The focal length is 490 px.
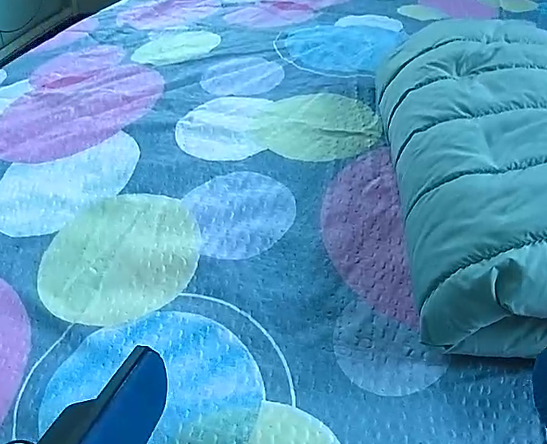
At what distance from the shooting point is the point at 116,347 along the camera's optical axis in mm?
240

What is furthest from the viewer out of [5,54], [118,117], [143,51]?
[5,54]

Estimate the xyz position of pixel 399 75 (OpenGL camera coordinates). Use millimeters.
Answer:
(91, 108, -343)

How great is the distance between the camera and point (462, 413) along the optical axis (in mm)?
202

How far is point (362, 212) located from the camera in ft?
0.996

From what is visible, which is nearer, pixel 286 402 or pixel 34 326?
pixel 286 402

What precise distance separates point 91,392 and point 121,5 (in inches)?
25.78

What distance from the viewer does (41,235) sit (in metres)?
0.303

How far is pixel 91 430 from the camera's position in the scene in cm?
8.6

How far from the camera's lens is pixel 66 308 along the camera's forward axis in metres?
0.259

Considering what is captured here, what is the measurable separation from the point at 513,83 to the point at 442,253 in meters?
0.137

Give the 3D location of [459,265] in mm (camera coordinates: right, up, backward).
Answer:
(77, -18, -194)

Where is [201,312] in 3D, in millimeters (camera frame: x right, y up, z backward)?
(-39, -47, -255)

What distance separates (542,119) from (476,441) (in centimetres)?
17.0

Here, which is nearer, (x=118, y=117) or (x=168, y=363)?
(x=168, y=363)

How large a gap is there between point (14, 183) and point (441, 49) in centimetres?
33.6

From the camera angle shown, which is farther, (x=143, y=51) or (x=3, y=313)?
(x=143, y=51)

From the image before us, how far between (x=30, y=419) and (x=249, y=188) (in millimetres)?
198

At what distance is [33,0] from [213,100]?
7.182 feet

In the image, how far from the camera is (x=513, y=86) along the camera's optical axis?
0.264 metres

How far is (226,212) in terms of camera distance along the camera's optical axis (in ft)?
1.014

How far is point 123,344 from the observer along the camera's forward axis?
0.241 meters

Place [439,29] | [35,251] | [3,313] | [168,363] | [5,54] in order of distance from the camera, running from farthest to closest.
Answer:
1. [5,54]
2. [439,29]
3. [35,251]
4. [3,313]
5. [168,363]
